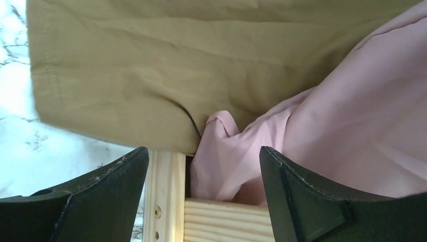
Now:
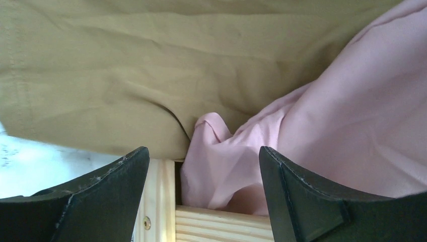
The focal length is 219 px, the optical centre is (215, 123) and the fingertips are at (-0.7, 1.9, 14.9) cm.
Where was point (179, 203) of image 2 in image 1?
[188, 196]
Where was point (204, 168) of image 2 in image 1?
[213, 161]
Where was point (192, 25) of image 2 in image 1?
[207, 30]
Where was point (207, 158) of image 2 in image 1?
[217, 152]
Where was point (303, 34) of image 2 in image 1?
[310, 41]
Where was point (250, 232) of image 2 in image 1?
[256, 221]
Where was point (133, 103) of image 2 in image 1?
[150, 99]
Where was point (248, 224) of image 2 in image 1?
[255, 212]
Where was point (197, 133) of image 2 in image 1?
[208, 130]
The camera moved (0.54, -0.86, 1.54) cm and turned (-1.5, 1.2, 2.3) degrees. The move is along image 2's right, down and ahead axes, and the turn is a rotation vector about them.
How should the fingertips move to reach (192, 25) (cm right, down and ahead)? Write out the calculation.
In image 1: (207, 30)
Lens distortion: small
Without the rotation = (207, 30) rotated by (1.5, -1.2, -2.3) degrees = (198, 24)
Parallax in x = 198 - 192 = 6 px, too small to triangulate
Estimated depth ≈ 20.8 cm
Right of the camera = (x - centre x) × depth / focal length = (192 - 215) × 20.8 / 219 = -2.2 cm
Down from the camera = (y - centre y) × depth / focal length = (25 - 123) × 20.8 / 219 = -9.3 cm
Offset = (right, down, depth) - fingertips = (-2.2, -9.3, 20.8) - (-0.7, 1.9, 14.9) = (-1.5, -11.2, 5.9) cm
Would the fingertips close on that exact spot? no
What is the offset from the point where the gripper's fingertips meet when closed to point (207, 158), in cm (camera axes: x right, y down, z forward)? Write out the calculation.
In image 1: (217, 152)
Lens distortion: small
Without the rotation = (217, 152) rotated by (1.5, -1.2, -2.3) degrees = (213, 146)
Parallax in y = 146 - 158 = -12 px
Pixels from centre = 146 - 123 = 23 px
Depth = (focal length × move down - pixels from centre × move ahead) / parallax = (219 × (-0.86) - 23 × 1.54) / (-12) = (-188.34 - 35.42) / (-12) = -223.76 / (-12) = 18.6 cm
Right of the camera = (x - centre x) × depth / focal length = (207 - 215) × 18.6 / 219 = -0.7 cm
Down from the camera = (y - centre y) × depth / focal length = (158 - 123) × 18.6 / 219 = 3.0 cm
Offset = (right, down, depth) - fingertips = (-0.7, 3.0, 18.6) - (-0.7, 1.9, 14.9) = (0.0, 1.1, 3.7) cm
Would the fingertips close on that exact spot? no
